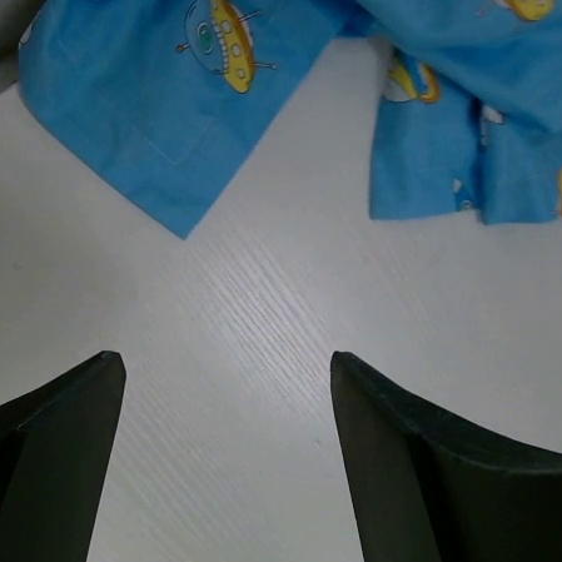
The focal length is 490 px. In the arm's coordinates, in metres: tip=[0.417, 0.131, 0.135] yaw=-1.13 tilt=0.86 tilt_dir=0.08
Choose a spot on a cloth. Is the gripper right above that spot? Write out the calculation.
Cloth: pixel (510, 118)
Spot straight below the gripper: (149, 318)
Error right in the picture: about 0.215 m
Error up in the picture: about 0.114 m
Picture right, in the arm's axes = (cos(yaw), sin(yaw)) = (cos(-1.13), sin(-1.13)) = (0.427, -0.904)
Picture up, in the arm's axes = (-sin(yaw), cos(yaw)) = (0.904, 0.427)
Move = error right * picture right + error up * picture up = 0.215 * (0.427, -0.904) + 0.114 * (0.904, 0.427) = (0.195, -0.146) m
Goal = tip + move = (0.417, 0.131) + (0.195, -0.146) = (0.612, -0.015) m
Distance to move = sqrt(0.195^2 + (-0.146)^2) = 0.244 m
Lined up (within 0.02 m)? 0.244 >= 0.02, so no
